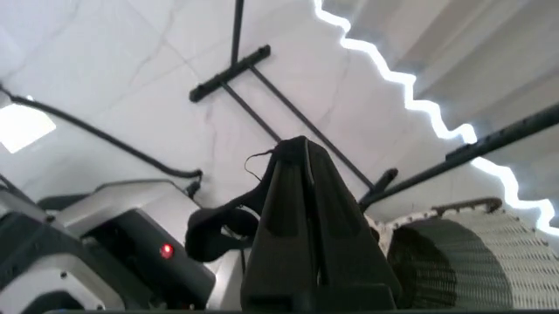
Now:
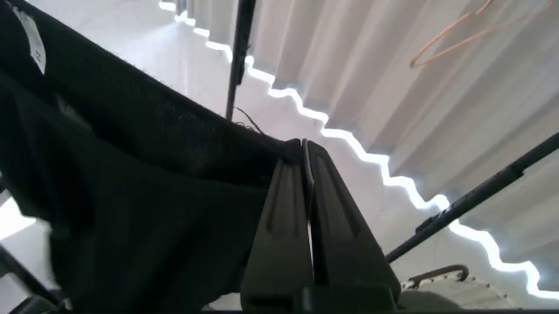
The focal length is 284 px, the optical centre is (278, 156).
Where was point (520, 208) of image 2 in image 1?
[557, 144]
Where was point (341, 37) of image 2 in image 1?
out of view
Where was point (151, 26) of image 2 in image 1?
out of view
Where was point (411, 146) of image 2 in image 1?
[446, 66]
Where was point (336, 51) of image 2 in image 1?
out of view
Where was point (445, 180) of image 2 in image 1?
[476, 109]
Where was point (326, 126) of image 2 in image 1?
[347, 35]
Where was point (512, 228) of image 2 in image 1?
[540, 165]
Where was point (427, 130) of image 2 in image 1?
[471, 46]
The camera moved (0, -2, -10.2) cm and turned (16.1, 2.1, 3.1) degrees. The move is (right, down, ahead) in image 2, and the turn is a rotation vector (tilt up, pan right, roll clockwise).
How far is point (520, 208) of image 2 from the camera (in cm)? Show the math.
Match in image 1: (557, 144)
Lens distortion: small
Without the rotation = (557, 144) rotated by (-16.1, -2.1, -3.1) degrees = (544, 209)
Shift in x = 544 - 520 = 24 px
Pixels from centre = 544 - 278 = 266 px
Depth = (focal length * move right - pixels from centre * move ahead) / shift = (284 * 0 - 266 * (-10.2)) / 24 = (0 - (-2713.2)) / 24 = 2713.2 / 24 = 113.0 cm
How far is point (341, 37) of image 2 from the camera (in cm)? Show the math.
Match in image 1: out of view, so can't triangulate
Estimated depth: about 122.4 cm
